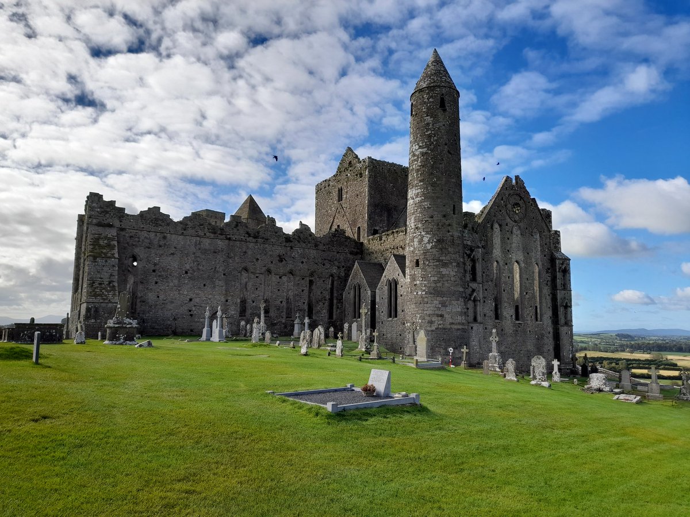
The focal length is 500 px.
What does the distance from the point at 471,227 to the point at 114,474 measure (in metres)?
28.5

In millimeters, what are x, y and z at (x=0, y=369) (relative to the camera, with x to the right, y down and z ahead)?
(-8144, 2619, 11797)

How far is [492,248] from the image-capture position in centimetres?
3419

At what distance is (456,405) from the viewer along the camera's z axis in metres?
13.3

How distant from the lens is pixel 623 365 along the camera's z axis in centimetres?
5175

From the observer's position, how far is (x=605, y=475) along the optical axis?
32.5 ft

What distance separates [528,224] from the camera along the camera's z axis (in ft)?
121

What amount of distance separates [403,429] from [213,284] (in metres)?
26.3

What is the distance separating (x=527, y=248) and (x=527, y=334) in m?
6.27

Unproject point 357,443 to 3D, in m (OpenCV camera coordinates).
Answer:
(0.24, 3.59, 9.69)

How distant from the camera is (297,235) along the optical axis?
3897 centimetres

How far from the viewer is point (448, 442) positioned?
1033 centimetres

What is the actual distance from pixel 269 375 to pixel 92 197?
22.5m

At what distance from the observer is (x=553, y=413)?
14164mm

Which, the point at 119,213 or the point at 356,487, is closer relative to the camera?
the point at 356,487

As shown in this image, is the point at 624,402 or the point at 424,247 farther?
the point at 424,247

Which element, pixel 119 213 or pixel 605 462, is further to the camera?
pixel 119 213

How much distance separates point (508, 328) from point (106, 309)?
82.9 ft

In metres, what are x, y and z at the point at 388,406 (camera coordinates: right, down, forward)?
(1.06, 3.59, 12.02)

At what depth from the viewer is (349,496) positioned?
7652 mm

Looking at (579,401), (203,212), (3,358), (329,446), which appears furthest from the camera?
(203,212)

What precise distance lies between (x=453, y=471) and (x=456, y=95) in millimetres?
25808

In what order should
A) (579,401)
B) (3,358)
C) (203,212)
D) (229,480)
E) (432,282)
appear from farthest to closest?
(203,212) → (432,282) → (579,401) → (3,358) → (229,480)
